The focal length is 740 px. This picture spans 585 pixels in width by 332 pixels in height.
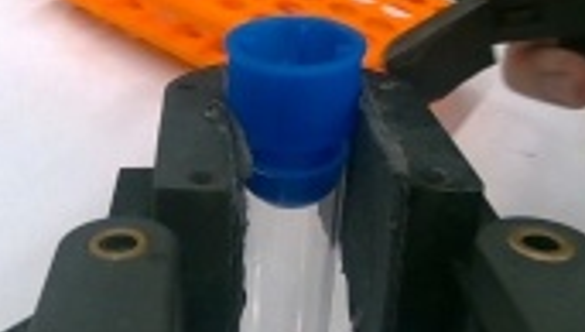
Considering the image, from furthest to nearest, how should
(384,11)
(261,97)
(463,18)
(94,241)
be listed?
(384,11)
(463,18)
(261,97)
(94,241)

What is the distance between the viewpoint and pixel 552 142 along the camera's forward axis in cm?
43.6

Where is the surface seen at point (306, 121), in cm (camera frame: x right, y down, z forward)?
(0.2, -0.6, 9.5)

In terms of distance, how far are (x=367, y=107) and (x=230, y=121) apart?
0.02 metres

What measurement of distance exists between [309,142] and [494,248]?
0.03 m

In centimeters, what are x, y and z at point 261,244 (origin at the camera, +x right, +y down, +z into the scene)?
(-0.4, 1.0, 10.0)

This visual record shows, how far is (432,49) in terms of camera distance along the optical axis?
226 millimetres

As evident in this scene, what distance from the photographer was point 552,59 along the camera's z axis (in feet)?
0.78

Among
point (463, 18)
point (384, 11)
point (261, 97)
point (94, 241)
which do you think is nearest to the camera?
point (94, 241)

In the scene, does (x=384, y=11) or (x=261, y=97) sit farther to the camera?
(x=384, y=11)

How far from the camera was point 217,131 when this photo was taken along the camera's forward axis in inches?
3.58

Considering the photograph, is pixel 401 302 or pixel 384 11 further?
pixel 384 11

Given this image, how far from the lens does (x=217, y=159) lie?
8.4 centimetres

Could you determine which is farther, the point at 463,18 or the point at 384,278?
the point at 463,18

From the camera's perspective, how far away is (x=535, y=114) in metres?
0.46

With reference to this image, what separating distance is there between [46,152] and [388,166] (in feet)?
0.96

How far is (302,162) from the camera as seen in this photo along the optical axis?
98 millimetres

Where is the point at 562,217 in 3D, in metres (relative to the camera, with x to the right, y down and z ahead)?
(0.132, 0.024, 0.385)

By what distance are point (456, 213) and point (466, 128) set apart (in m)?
0.36

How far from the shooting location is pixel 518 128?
1.451 ft

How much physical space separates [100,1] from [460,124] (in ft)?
0.72

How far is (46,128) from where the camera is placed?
361 millimetres

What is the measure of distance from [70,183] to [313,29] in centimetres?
25.2
